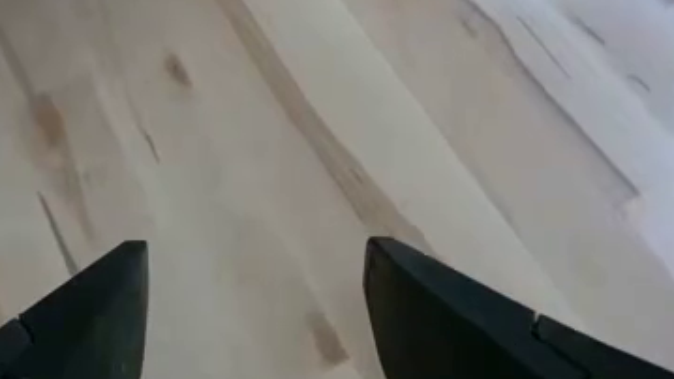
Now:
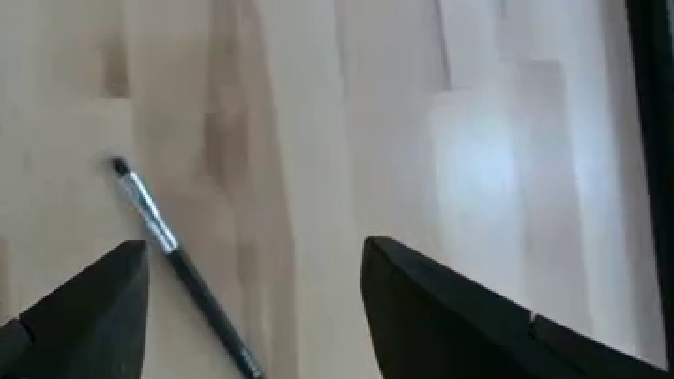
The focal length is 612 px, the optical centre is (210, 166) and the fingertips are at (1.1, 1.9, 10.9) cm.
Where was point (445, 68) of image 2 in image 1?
[619, 175]
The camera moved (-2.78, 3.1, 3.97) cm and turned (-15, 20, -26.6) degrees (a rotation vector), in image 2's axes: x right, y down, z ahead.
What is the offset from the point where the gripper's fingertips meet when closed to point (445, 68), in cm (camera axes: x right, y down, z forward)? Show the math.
In image 1: (619, 175)
Lens distortion: small
Corrected for the turn = (619, 175) rotated by (15, -20, 26.6) degrees = (359, 140)
Parallax in x = 359 - 445 = -86 px
Pixels from centre = 359 - 210 = 149 px
Depth = (focal length * move right - pixels from centre * move ahead) / parallax = (612 * (-2.78) - 149 * 3.97) / (-86) = (-1701.36 - 591.53) / (-86) = -2292.89 / (-86) = 26.7 cm
Right of the camera = (x - centre x) * depth / focal length = (445 - 210) * 26.7 / 612 = 10.3 cm
Down from the camera = (y - centre y) * depth / focal length = (68 - 166) * 26.7 / 612 = -4.3 cm
Offset = (right, down, depth) - fingertips = (10.3, -4.3, 26.7) - (1.1, 1.9, 10.9) = (9.2, -6.2, 15.8) cm
Between the fingers? no
